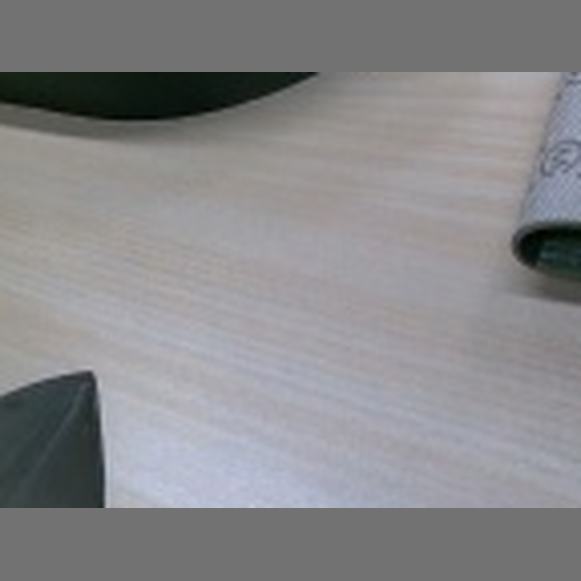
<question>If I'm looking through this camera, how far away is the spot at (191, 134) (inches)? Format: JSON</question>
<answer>{"value_in": 9.1}</answer>
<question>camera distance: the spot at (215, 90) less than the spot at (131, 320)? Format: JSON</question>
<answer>{"value": false}</answer>
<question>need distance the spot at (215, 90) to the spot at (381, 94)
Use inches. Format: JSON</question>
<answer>{"value_in": 1.7}</answer>
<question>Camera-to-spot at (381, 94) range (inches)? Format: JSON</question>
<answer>{"value_in": 8.7}</answer>
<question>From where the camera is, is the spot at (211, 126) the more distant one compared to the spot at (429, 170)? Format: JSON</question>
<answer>{"value": true}</answer>
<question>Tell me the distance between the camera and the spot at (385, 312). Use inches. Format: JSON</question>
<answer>{"value_in": 7.1}</answer>
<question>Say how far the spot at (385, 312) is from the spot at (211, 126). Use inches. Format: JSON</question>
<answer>{"value_in": 3.1}</answer>
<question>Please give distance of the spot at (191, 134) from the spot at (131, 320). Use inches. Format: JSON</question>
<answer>{"value_in": 2.3}</answer>
